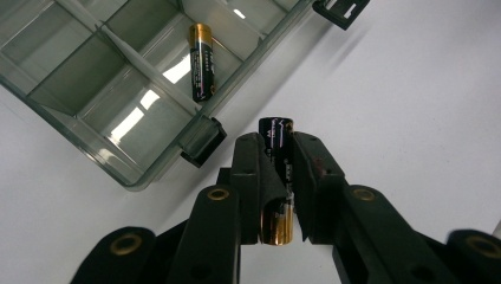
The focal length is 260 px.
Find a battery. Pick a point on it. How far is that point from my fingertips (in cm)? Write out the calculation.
Where the fingertips would meet: at (272, 159), depth ≈ 11.4 cm
Battery: at (201, 32), depth ≈ 15.5 cm
Ahead = object depth - fingertip depth = 15.5 - 11.4 = 4.1 cm
Right of the fingertips ≈ -4.0 cm
Down from the fingertips ≈ -7.4 cm
Distance = √(ahead² + right² + down²) = √(4.1² + (-4.0)² + (-7.4)²) = 9.4 cm
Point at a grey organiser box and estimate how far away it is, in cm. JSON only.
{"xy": [95, 53], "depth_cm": 13.0}
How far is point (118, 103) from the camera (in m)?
0.157
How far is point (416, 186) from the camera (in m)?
0.172
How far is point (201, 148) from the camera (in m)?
0.137
